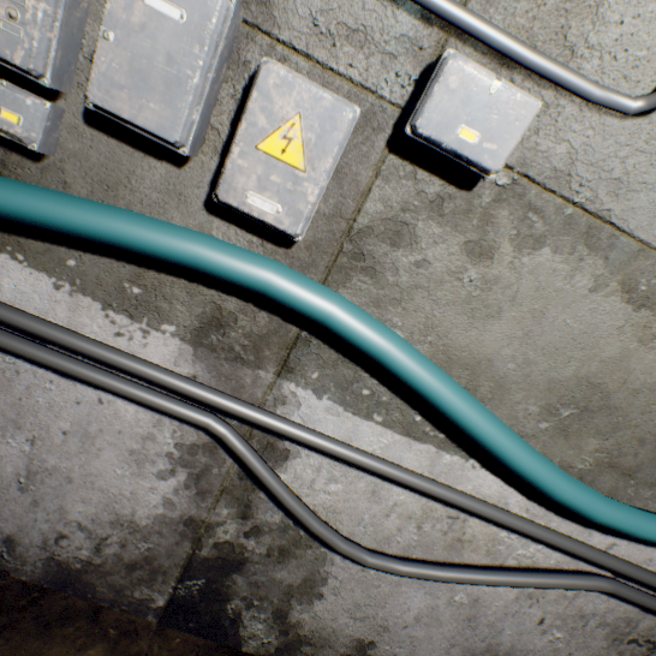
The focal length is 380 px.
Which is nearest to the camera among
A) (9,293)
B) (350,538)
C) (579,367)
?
(9,293)

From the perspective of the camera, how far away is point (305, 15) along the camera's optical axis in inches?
40.8

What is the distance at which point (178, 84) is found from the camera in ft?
3.23

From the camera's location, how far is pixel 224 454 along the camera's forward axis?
150cm

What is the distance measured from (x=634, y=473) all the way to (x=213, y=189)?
6.42 feet

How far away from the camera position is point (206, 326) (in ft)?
4.43

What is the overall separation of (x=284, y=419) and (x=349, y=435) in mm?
279

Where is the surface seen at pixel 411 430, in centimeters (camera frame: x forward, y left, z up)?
(151, -32, -40)

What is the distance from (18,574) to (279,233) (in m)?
1.80

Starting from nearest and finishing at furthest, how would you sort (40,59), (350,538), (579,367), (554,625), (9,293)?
(40,59) < (9,293) < (579,367) < (350,538) < (554,625)

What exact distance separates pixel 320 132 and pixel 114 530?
169 centimetres

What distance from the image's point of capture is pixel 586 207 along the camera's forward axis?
1239 millimetres

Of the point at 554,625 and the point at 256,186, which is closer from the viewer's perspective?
the point at 256,186

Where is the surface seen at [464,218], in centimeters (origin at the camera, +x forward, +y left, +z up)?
(126, -44, 36)

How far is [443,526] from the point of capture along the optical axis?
1646 millimetres

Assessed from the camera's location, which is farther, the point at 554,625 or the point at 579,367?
the point at 554,625

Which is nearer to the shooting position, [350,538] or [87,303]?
[87,303]

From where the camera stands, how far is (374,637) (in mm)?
1784

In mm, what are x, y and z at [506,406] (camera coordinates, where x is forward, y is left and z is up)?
(1499, -677, -299)

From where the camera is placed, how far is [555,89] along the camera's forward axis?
1089 mm

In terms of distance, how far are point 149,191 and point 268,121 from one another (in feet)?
1.54

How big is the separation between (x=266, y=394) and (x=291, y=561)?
0.78 metres

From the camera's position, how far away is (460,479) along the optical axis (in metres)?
1.59
